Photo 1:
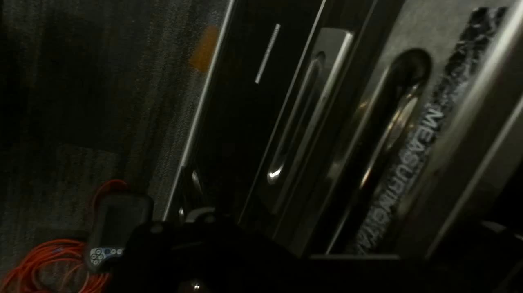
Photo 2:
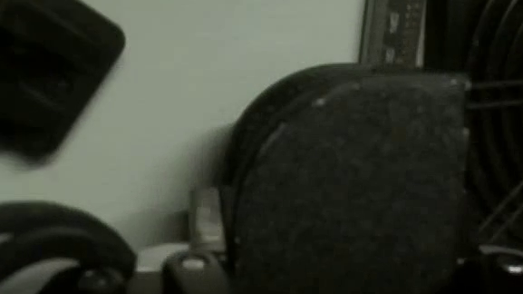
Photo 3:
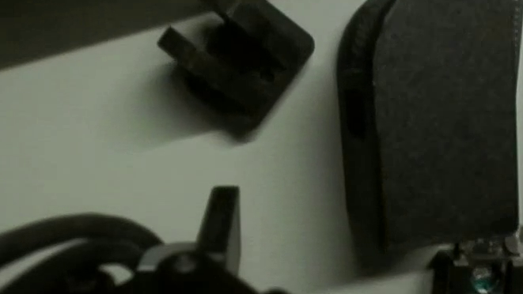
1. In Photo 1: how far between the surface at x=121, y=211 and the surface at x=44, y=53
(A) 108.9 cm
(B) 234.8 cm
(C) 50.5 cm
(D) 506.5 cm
(C) 50.5 cm
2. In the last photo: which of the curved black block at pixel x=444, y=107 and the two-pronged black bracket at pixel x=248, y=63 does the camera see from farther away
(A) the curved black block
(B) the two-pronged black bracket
(B) the two-pronged black bracket
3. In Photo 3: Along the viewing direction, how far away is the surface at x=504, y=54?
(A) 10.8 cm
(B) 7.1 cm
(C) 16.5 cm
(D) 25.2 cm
(C) 16.5 cm
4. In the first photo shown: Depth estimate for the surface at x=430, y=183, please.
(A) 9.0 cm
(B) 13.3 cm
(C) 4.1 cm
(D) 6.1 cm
(B) 13.3 cm
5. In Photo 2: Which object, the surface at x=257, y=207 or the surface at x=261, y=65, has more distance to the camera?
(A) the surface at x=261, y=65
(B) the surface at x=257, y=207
(A) the surface at x=261, y=65
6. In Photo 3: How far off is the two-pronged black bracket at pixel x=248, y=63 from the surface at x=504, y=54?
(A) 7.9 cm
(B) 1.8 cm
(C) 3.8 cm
(A) 7.9 cm
